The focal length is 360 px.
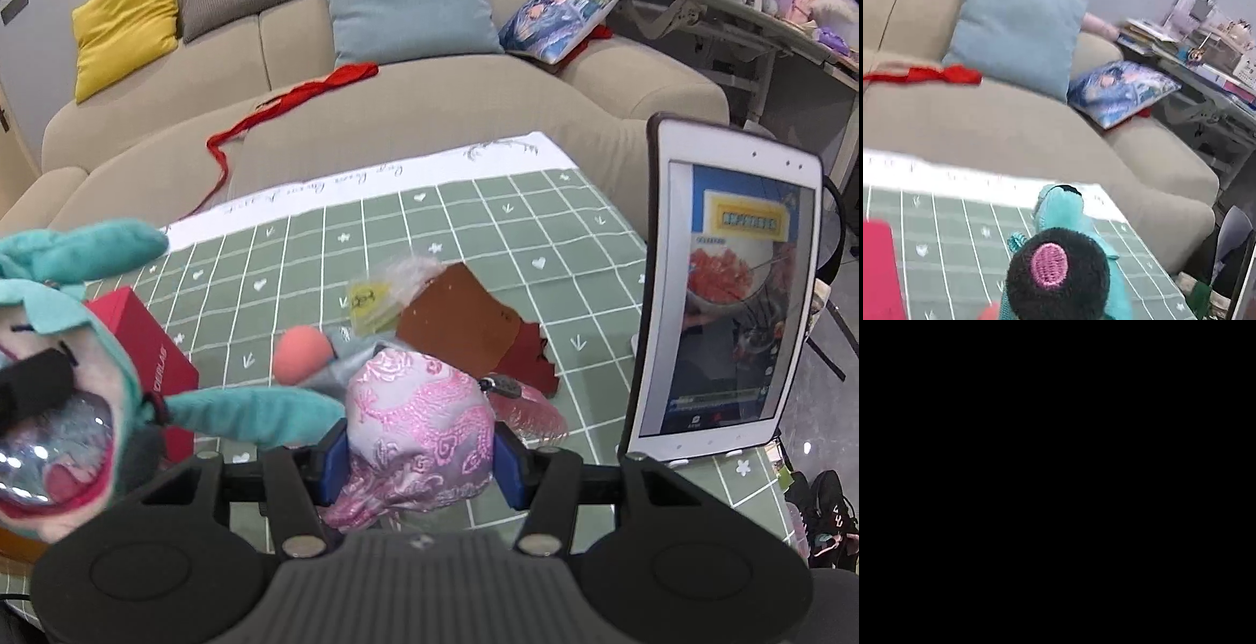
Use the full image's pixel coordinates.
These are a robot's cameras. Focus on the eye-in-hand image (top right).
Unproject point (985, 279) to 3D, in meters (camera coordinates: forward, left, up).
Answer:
(0.397, 0.086, -0.136)

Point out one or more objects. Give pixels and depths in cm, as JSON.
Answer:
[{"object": "green checked worktop", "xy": [960, 244], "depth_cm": 43.0}]

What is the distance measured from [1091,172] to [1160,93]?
50.7 cm

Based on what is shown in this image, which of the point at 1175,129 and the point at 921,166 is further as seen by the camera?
the point at 1175,129

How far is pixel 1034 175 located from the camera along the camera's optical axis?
0.700 metres

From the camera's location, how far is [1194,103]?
1441 mm

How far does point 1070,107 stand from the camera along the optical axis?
4.123ft

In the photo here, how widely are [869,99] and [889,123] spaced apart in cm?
10.1

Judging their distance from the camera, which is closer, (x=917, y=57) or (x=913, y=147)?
(x=913, y=147)

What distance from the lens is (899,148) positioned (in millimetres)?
583

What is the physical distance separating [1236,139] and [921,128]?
1409mm

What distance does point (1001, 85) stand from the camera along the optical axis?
1.044m

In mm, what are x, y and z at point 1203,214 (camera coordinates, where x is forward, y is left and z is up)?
(1006, -427, -152)

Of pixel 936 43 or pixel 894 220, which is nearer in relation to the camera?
pixel 894 220

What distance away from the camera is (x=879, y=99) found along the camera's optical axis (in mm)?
687

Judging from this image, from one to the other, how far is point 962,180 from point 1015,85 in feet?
2.040

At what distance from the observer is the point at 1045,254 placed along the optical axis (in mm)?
84

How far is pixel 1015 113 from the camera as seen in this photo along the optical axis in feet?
2.962
